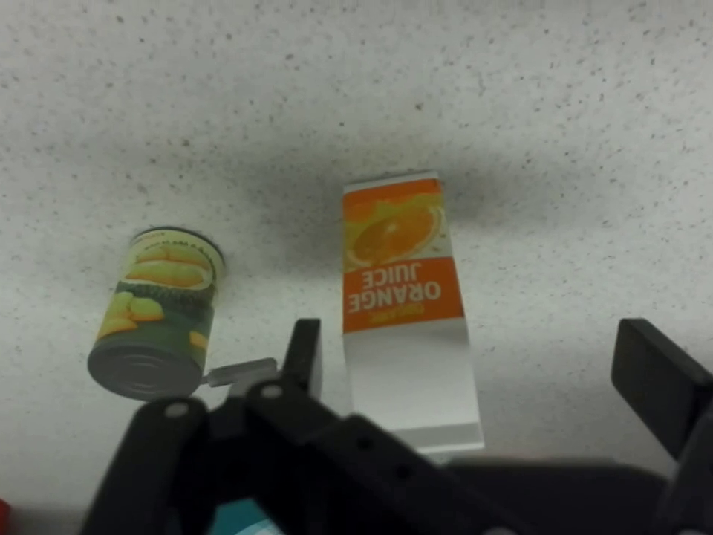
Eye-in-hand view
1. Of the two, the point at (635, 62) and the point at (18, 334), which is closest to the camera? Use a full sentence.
Between the point at (635, 62) and the point at (18, 334), the lens is nearest to the point at (635, 62).
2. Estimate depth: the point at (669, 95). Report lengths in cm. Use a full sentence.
Along the camera's viewing axis, the point at (669, 95) is 19.2 centimeters out.
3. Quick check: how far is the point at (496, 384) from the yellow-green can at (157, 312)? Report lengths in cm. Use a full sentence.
Taking depth into account, the point at (496, 384) and the yellow-green can at (157, 312) are 22.2 centimeters apart.
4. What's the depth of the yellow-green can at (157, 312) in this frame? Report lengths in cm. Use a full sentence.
Seen from the camera, the yellow-green can at (157, 312) lies at a depth of 20.9 centimeters.
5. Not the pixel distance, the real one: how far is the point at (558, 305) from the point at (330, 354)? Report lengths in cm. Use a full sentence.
The Euclidean distance from the point at (558, 305) to the point at (330, 354) measures 12.9 centimeters.
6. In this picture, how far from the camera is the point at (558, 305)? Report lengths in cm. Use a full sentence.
From where the picture was taken, the point at (558, 305) is about 28.3 centimeters away.
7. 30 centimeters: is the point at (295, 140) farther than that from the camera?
No
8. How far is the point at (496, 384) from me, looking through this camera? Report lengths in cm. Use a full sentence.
The estimated depth of the point at (496, 384) from the camera is 34.5 centimeters.
